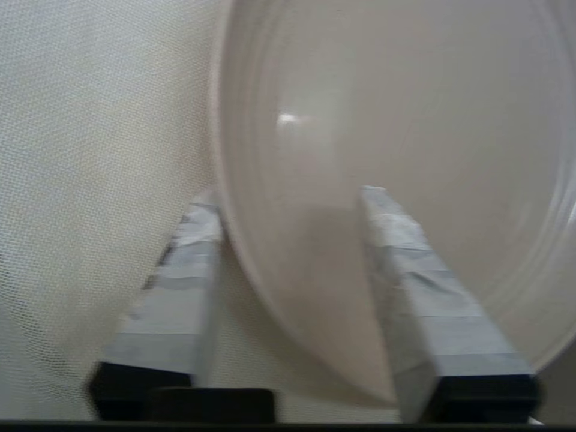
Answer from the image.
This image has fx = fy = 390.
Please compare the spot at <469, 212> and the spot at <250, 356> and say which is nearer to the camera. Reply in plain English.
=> The nearer to the camera, of the spot at <469, 212> and the spot at <250, 356>, is the spot at <250, 356>.
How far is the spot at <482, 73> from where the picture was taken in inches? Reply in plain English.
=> The distance between the lens and the spot at <482, 73> is 6.7 inches.
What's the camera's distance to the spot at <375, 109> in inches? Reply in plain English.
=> The depth of the spot at <375, 109> is 6.1 inches.
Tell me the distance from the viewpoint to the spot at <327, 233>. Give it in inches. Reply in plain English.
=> The spot at <327, 233> has a depth from the camera of 6.0 inches.
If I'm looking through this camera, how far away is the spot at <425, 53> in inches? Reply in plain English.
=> Along the camera's viewing axis, the spot at <425, 53> is 6.2 inches out.
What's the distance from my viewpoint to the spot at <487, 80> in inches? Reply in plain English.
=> In camera coordinates, the spot at <487, 80> has a depth of 6.8 inches.
